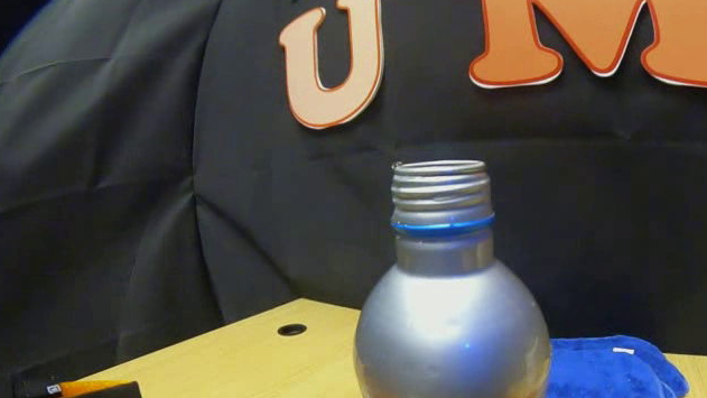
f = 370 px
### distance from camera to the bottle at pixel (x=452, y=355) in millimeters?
69 millimeters

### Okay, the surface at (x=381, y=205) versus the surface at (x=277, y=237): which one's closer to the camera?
the surface at (x=381, y=205)

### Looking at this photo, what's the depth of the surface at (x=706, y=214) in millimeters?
220 millimeters

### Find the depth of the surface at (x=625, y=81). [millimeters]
263 millimeters

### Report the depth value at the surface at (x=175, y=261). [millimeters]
758 millimeters

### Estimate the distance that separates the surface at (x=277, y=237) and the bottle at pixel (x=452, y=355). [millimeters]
643 millimeters

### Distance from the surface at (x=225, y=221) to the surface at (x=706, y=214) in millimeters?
825 millimeters

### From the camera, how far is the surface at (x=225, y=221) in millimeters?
766 millimeters

